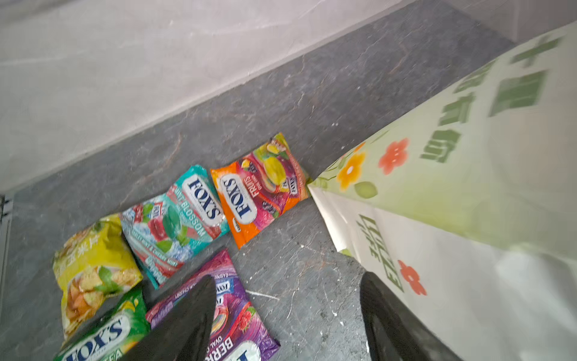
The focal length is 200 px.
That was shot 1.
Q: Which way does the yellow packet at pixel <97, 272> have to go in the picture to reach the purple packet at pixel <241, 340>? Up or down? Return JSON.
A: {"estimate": "down"}
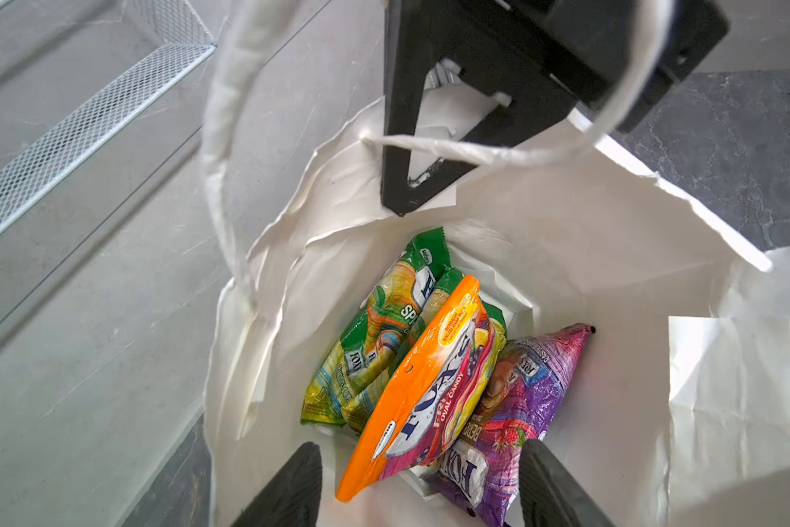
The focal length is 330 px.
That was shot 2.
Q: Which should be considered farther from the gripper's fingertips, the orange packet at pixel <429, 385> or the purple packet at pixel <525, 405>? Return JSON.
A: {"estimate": "purple packet"}
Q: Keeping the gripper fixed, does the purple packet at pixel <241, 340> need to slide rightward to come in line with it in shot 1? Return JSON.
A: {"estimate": true}
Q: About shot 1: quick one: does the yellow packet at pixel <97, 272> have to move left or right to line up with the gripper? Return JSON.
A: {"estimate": "right"}
